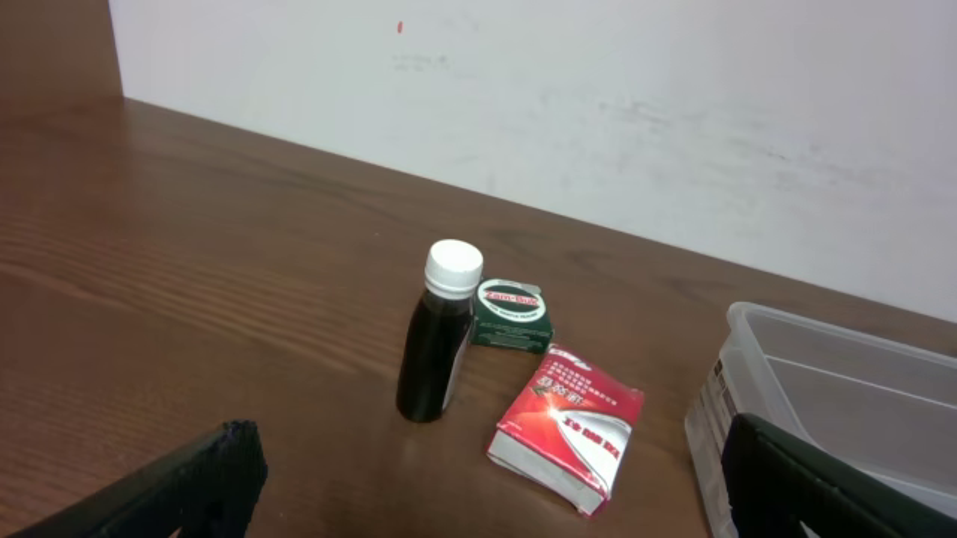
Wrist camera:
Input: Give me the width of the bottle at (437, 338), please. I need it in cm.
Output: 3.4 cm
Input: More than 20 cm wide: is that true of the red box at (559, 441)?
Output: No
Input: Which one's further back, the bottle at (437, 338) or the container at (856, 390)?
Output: The container
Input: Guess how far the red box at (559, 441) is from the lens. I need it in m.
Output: 0.269 m
